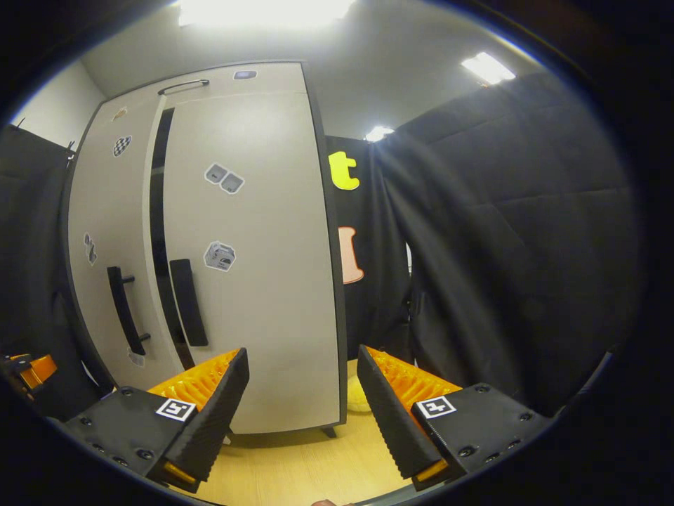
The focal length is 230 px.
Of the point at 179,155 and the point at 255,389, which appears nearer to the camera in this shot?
the point at 179,155

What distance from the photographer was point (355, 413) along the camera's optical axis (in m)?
0.569

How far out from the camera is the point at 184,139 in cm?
21.6

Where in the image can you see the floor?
[300, 467]

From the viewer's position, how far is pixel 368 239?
47.45 inches

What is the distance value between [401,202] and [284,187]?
3.276 feet

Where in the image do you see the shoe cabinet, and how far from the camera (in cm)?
[244, 246], 26.4 cm

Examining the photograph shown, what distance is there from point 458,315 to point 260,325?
89.0 centimetres

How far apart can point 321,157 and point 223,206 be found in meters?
0.168

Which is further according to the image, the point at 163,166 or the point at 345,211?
the point at 345,211

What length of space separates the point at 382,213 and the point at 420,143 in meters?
0.500

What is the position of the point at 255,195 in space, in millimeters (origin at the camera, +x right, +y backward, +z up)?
(-103, -268, 85)

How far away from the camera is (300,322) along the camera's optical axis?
1.011 feet

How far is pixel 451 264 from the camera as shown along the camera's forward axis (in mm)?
912

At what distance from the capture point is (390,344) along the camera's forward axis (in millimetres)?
1150

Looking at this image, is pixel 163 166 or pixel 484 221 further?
pixel 484 221

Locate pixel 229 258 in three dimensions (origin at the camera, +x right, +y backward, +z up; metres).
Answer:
(-0.132, -0.256, -0.008)

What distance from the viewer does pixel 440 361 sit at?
35.67 inches

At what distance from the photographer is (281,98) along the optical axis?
28.3 cm
